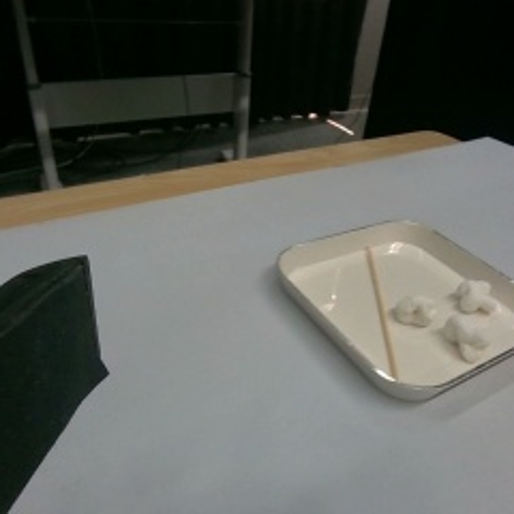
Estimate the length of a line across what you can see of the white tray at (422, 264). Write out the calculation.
Real size ≈ 14.0 cm
Edge pixels: (348, 232), (483, 367)
Size in pixels = √((483 - 348)² + (367 - 232)²) = 191 px
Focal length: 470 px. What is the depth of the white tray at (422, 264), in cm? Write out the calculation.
Distance from the camera = focal length × real size / size in pixels = 470 × 14.0 / 191 = 34.5 cm
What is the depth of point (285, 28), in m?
2.302
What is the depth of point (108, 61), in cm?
167.4
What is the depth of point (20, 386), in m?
0.064
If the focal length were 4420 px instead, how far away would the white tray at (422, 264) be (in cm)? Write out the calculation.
Distance from the camera = focal length × real size / size in pixels = 4420 × 14.0 / 191 = 324.0 cm
